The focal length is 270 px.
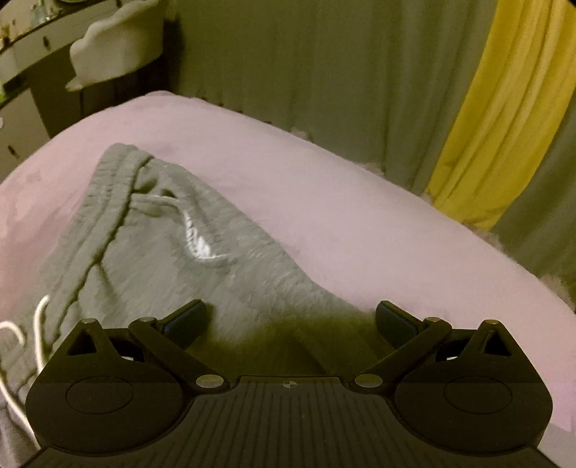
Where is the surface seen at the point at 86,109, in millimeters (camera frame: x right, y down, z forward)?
(-1058, -685, 944)

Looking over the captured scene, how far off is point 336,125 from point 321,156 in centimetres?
82.2

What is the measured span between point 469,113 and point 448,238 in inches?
28.37

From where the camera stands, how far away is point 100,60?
0.701m

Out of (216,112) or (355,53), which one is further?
(355,53)

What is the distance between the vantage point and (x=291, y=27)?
770 mm

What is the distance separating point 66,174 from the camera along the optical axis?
24.9cm

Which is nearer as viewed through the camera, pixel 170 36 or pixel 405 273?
pixel 405 273

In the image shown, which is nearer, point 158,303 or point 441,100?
point 158,303

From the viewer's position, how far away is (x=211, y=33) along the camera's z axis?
3.072 feet

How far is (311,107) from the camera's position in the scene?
100.6 centimetres

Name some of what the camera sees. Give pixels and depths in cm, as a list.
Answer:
- pink bed [342,202]: 24.7 cm
- yellow curtain [482,119]: 64.2 cm

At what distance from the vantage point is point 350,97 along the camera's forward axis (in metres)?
0.882

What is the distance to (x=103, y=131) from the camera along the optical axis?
0.305 metres

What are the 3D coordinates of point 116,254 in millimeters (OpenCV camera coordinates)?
(-130, 9, 168)

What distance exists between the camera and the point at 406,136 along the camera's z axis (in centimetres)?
86.3

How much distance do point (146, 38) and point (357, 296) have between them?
1.333 metres

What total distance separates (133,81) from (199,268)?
4.944 feet
